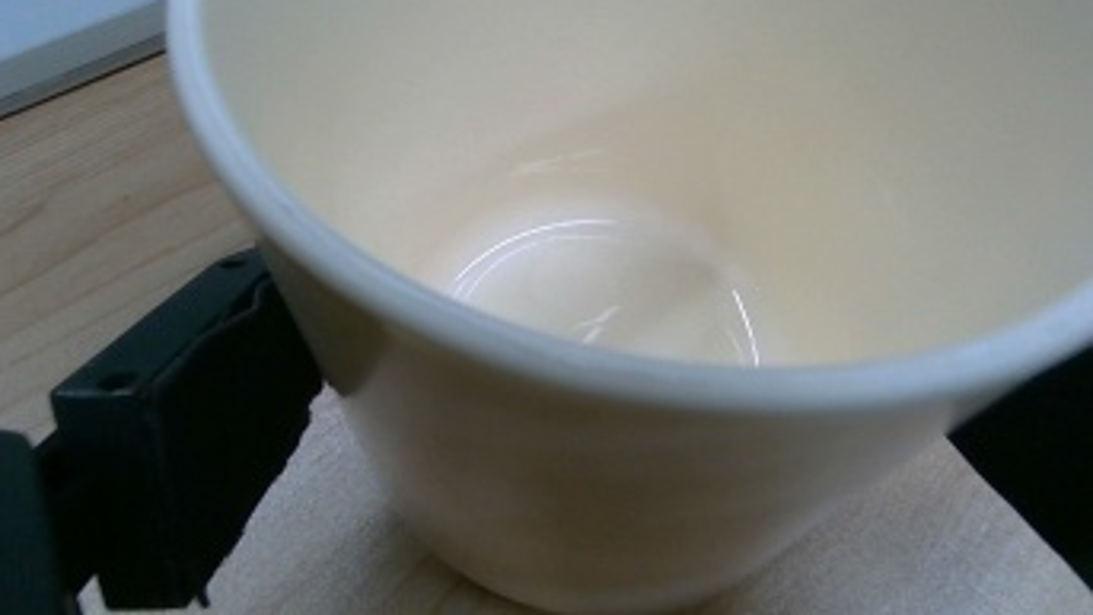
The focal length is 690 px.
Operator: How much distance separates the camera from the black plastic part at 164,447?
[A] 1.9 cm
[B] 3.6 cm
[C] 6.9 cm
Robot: [C]
